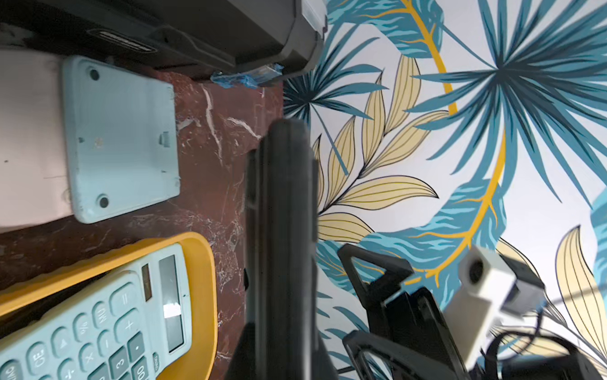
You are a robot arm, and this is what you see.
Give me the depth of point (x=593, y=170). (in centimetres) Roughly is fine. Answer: approx. 61 centimetres
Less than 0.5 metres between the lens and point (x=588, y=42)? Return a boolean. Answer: false
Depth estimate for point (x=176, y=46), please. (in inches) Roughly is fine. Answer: approx. 9 inches
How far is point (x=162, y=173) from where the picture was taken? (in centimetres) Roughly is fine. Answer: approx. 29 centimetres
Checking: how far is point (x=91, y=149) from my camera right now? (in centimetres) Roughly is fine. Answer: approx. 22 centimetres
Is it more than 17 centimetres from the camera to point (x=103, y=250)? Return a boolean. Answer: true
